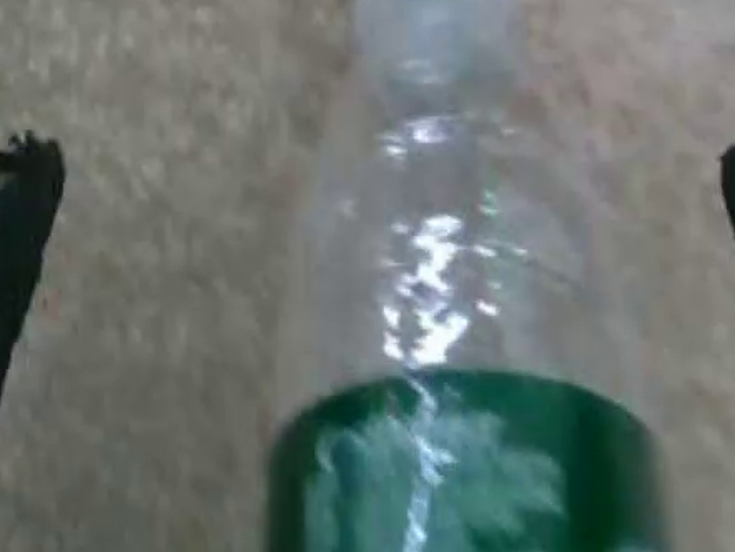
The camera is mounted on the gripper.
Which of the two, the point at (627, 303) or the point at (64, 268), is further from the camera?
In this photo, of the point at (627, 303) and the point at (64, 268), the more distant one is the point at (627, 303).
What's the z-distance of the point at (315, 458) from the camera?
The image puts the point at (315, 458) at a depth of 4.1 in.
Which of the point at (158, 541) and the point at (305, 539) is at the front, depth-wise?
Of the point at (158, 541) and the point at (305, 539), nearest the camera position is the point at (305, 539).
